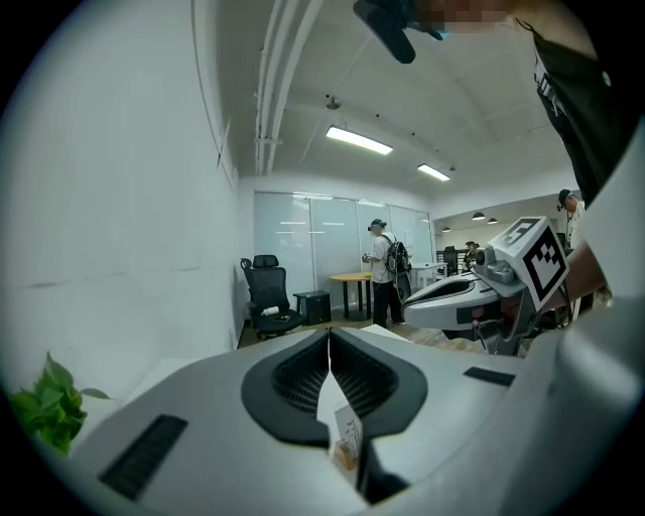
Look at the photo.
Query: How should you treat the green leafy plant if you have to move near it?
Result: Move slowly and avoid brushing against the leaves, since they can tear or bend easily.
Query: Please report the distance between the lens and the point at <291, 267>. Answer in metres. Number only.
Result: 2.70
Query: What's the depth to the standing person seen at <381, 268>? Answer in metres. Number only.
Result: 1.97
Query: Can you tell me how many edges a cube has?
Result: A cube has twelve edges.
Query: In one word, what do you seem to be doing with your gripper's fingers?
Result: Gripping
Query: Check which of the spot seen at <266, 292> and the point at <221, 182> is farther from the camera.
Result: spot seen at <266, 292>
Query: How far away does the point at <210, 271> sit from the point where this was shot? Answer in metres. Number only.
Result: 1.08
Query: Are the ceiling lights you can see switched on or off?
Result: Switched on
